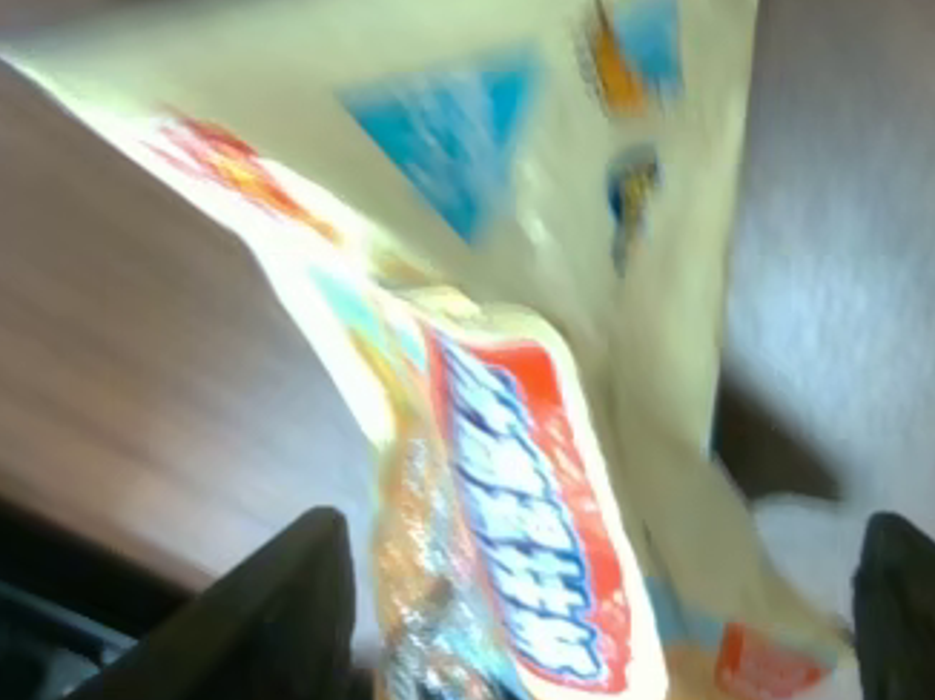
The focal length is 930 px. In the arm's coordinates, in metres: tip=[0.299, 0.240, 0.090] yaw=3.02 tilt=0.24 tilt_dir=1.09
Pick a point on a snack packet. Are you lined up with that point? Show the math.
Snack packet: at (440, 104)
Where the gripper would land: (636, 193)
Offset right in the picture ≈ -0.027 m
Offset up in the picture ≈ 0.018 m
Picture right, in the arm's axes = (cos(yaw), sin(yaw)) = (cos(3.02), sin(3.02)) = (-0.993, 0.121)
Picture up, in the arm's axes = (-sin(yaw), cos(yaw)) = (-0.121, -0.993)
Move = offset right × picture right + offset up × picture up = -0.027 × (-0.993, 0.121) + 0.018 × (-0.121, -0.993) = (0.025, -0.021) m
Target = tip + move = (0.299, 0.240) + (0.025, -0.021) = (0.324, 0.219) m
Length of the move = √(0.025² + (-0.021)²) = 0.033 m
Lined up (within 0.02 m)? 0.033 ≥ 0.02, so no
